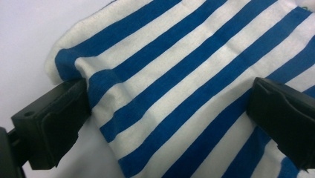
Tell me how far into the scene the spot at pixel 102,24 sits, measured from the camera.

85 mm.

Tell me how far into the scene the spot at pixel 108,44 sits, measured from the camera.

85 mm.

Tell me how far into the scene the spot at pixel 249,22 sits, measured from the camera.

94 mm.

